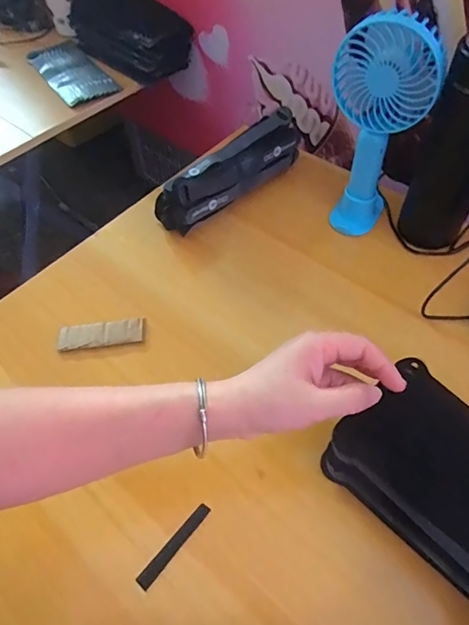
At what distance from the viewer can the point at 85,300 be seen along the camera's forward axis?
21.03 inches

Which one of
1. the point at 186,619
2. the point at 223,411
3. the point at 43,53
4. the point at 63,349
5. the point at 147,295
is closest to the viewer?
the point at 223,411

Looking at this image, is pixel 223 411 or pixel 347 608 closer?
pixel 223 411

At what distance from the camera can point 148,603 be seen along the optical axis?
0.322m

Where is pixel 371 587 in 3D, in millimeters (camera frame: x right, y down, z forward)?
(103, 207, 330)

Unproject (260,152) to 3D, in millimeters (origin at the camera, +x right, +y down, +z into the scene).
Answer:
(33, -203, 541)

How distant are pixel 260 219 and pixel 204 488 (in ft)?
1.082

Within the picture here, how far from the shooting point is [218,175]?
512mm

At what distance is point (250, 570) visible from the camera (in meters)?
0.333

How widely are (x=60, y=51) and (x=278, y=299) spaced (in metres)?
0.664

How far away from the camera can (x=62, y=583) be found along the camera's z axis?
0.331 meters

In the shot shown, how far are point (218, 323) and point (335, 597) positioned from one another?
25.6 cm

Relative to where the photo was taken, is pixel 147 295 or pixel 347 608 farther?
pixel 147 295

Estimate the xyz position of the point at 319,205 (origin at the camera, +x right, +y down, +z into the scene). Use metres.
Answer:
(0.114, -0.145, 0.576)

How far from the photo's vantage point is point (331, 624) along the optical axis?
317mm

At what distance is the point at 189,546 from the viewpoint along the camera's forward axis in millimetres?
341

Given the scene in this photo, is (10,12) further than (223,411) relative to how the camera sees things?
Yes

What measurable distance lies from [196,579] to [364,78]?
0.479 m

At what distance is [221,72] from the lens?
94.1 cm

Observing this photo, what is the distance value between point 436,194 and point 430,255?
7.1cm

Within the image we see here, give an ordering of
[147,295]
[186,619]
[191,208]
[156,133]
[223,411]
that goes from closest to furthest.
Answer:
[223,411] → [186,619] → [191,208] → [147,295] → [156,133]

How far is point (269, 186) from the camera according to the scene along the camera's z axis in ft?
1.930

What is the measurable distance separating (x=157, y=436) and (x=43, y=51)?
31.43 inches
